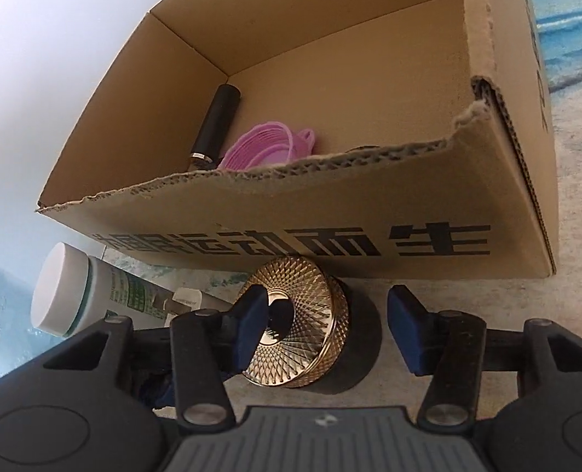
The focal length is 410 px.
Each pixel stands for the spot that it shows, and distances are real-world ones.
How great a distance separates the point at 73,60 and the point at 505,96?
0.955 meters

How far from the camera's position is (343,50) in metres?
0.291

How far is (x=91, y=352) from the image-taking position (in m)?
0.080

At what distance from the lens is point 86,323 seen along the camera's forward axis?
19.5 cm

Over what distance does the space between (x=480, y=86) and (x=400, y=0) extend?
248 mm

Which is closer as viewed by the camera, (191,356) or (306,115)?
(191,356)

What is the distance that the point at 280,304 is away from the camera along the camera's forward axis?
5.88 inches

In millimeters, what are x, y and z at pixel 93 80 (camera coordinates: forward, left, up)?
(815, 460, 344)

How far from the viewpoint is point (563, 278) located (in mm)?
137

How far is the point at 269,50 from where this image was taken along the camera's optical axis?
1.146ft

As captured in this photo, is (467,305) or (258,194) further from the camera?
(467,305)

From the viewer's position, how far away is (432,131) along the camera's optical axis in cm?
20.7

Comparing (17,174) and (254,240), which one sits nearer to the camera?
(254,240)

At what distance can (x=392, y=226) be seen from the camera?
11.8cm

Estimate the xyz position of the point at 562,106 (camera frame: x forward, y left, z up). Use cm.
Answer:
(16.0, -13.2, 6.1)

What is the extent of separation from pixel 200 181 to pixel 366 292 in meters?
0.107

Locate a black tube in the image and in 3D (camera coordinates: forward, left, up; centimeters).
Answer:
[217, 121], at (33.8, 6.4, 9.7)

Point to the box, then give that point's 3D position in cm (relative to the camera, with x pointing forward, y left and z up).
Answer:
[375, 214], at (11.2, -2.3, 0.6)

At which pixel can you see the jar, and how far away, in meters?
(304, 329), 0.140 meters
